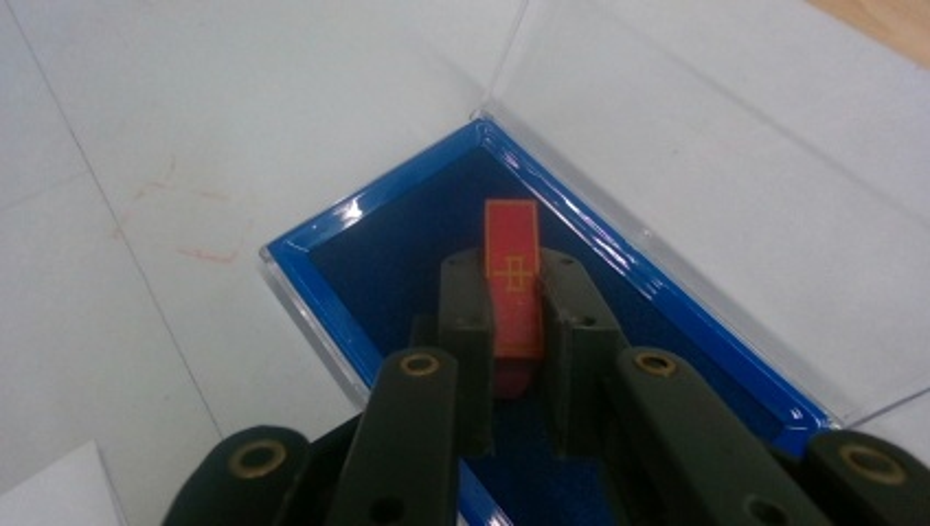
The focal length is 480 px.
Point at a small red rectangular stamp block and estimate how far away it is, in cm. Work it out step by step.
Location: (512, 226)
Opposite edges: (509, 199), (517, 394)
Span in pixels = √((517 − 509)² + (394 − 199)²) = 195 px
True span ≈ 4.2 cm
Depth = focal length × true span / span in pixels = 480 × 4.2 / 195 = 10.3 cm
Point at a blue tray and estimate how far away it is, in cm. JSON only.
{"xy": [354, 264], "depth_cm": 13.4}
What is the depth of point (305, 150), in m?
0.174
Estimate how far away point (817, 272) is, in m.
0.155
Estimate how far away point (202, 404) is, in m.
0.130
